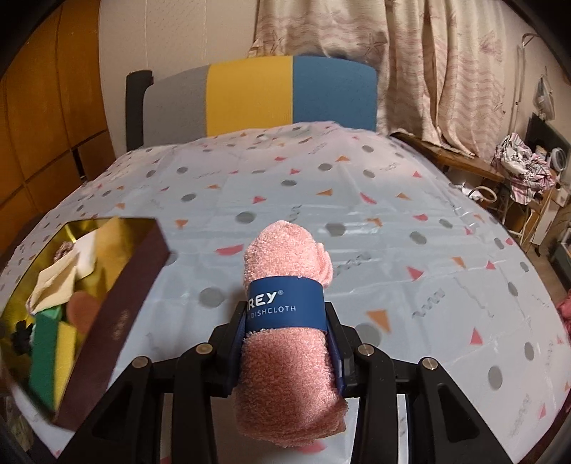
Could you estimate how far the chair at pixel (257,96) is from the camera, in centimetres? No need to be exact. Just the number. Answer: 76
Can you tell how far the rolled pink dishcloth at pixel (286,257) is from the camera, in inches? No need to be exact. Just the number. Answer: 5
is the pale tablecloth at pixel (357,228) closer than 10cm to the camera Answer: No
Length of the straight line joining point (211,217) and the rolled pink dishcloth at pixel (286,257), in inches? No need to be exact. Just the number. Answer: 10
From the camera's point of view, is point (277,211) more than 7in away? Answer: Yes
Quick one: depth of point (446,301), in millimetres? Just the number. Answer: 218
